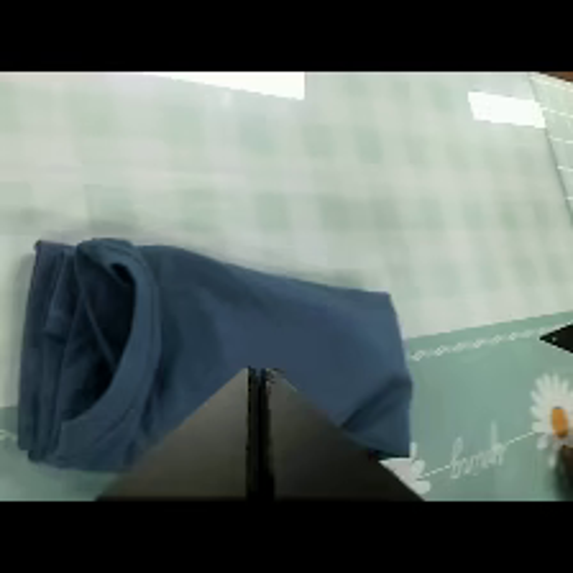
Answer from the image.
**Can you tell how far the spot at pixel (203, 111) is from the camera, in mm?**
535

**Of the two, the spot at pixel (313, 203) and the spot at pixel (336, 369), which is closest to the camera?**
spot at pixel (336, 369)

**Could you estimate how far the spot at pixel (269, 162) is from the camera, in mm?**
566

**Tell me the distance from the viewpoint to the spot at pixel (154, 124). [mm]**
502

